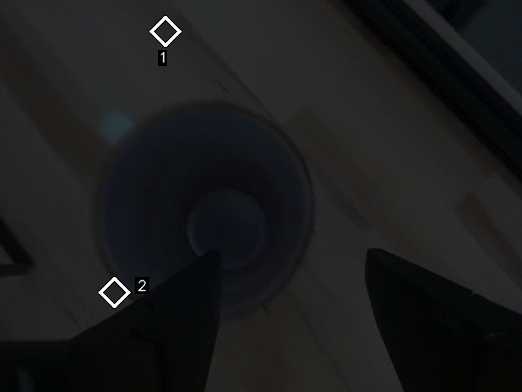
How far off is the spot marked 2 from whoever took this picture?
0.236 metres.
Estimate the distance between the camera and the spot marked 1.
0.268 metres.
